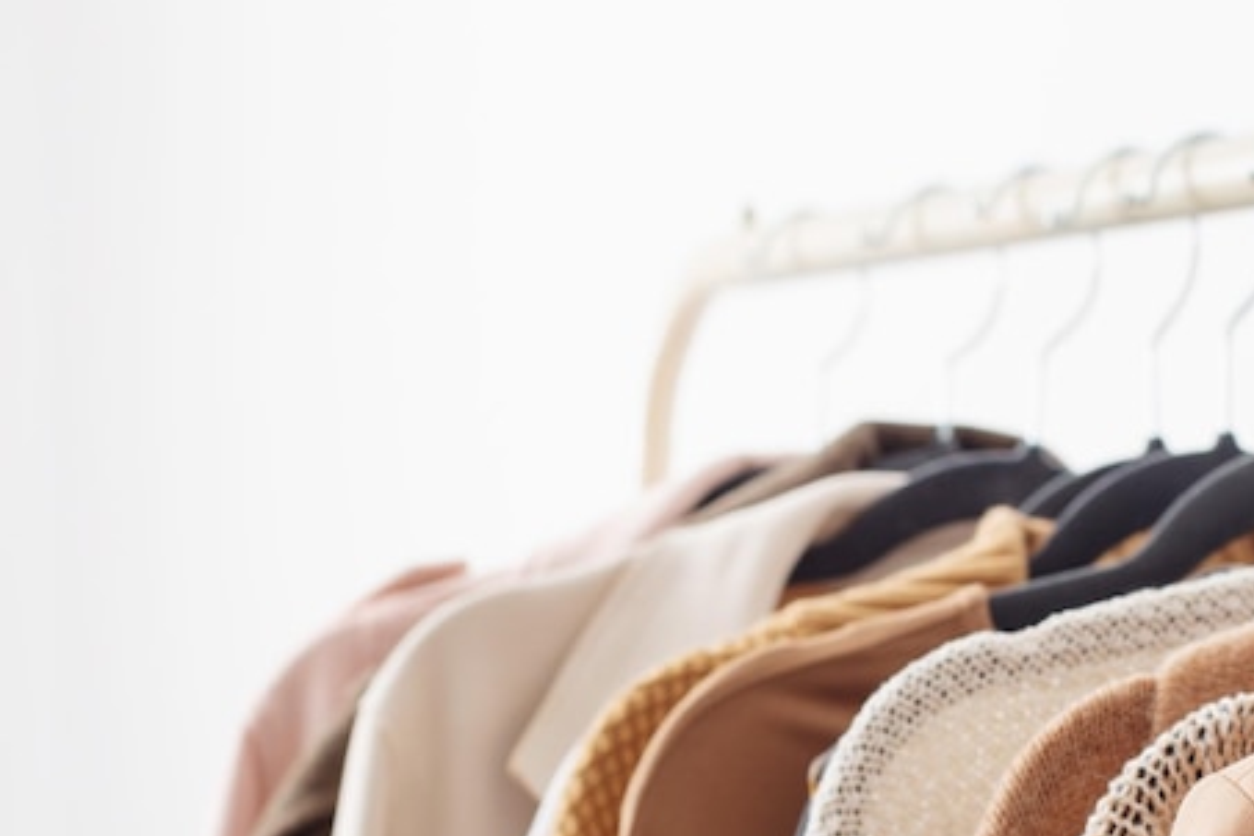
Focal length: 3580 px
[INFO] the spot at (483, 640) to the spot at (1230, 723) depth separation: 0.33 meters
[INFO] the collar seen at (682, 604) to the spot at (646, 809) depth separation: 0.18 meters
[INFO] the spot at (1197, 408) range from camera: 1.61 meters
